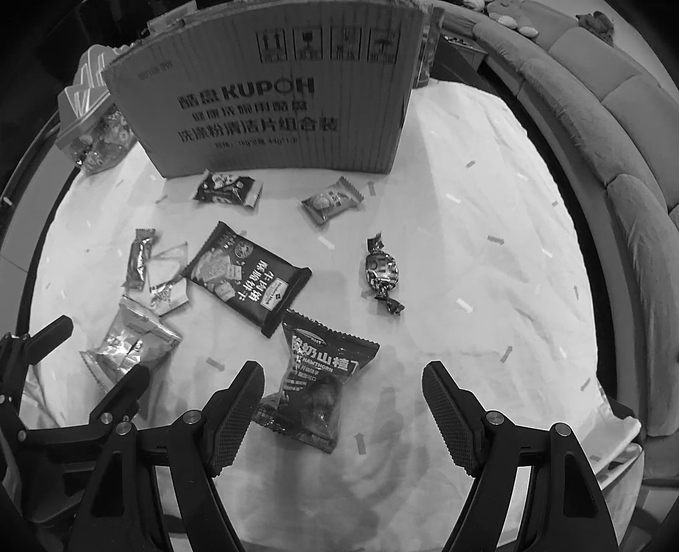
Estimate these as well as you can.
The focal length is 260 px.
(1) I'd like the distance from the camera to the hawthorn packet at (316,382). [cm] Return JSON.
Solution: {"estimate_cm": 13.3}
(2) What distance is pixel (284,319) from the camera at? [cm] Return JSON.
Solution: {"estimate_cm": 14.4}
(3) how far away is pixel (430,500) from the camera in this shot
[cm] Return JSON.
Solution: {"estimate_cm": 13.0}
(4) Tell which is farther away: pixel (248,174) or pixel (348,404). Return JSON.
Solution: {"estimate": "pixel (248,174)"}
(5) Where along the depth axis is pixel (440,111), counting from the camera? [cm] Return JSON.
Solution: {"estimate_cm": 25.2}
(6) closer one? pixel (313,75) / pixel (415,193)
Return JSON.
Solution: {"estimate": "pixel (313,75)"}
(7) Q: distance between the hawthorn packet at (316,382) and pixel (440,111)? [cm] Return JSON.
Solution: {"estimate_cm": 32.6}
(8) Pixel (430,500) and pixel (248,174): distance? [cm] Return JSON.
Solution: {"estimate_cm": 29.9}
